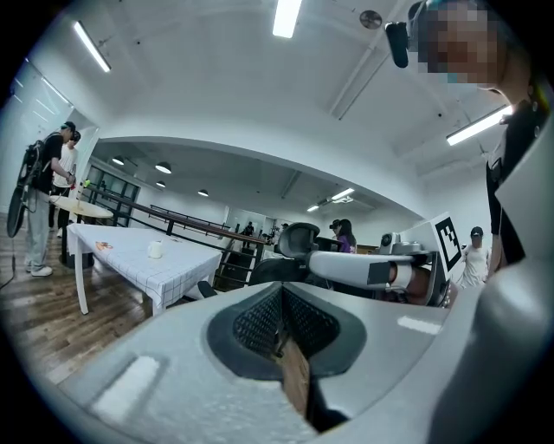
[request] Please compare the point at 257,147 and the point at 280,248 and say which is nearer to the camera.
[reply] the point at 280,248
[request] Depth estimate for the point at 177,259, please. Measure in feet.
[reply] 2.5 feet
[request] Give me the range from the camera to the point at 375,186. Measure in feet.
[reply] 6.2 feet
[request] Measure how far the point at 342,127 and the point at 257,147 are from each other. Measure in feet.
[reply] 5.3 feet
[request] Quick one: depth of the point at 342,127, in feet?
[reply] 6.5 feet
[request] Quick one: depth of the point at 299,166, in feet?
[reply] 6.0 feet
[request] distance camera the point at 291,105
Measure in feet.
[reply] 6.2 feet
